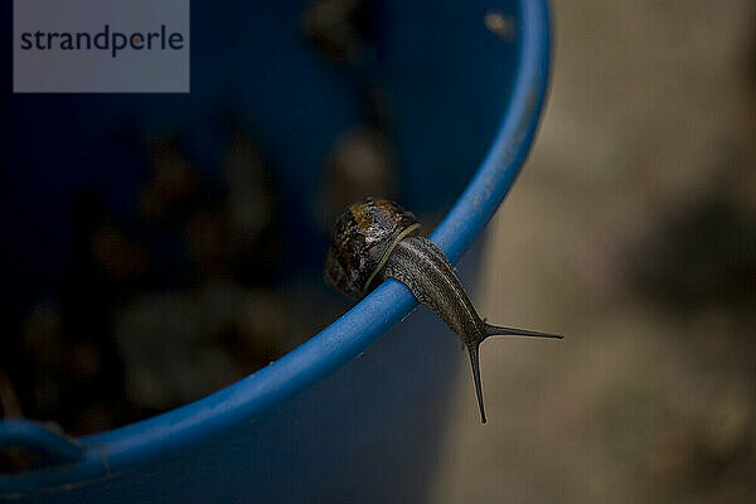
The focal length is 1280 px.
Query: I'd like to know the distance between the surface at (122, 226) and the brown shell at (363, 243). Round it. Write numbers in words.
Result: twelve centimetres
Query: How far does the camera sit from the surface at (420, 100)? Round it. Write numbers in words.
Result: thirty-eight centimetres
Query: Measure how much further back the surface at (712, 304) is relative to the surface at (282, 43). Round it. Write numbers in words.
Result: nine centimetres
Query: hey which is further back, the brown shell at (363, 243) or the surface at (122, 226)
Result: the surface at (122, 226)
